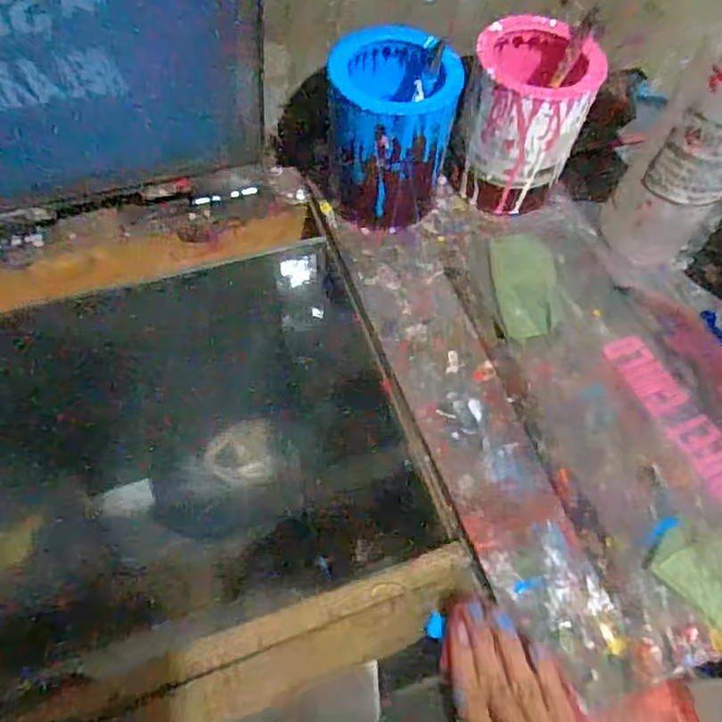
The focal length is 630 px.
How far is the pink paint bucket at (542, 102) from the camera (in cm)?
59.2
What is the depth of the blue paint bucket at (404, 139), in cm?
56.6
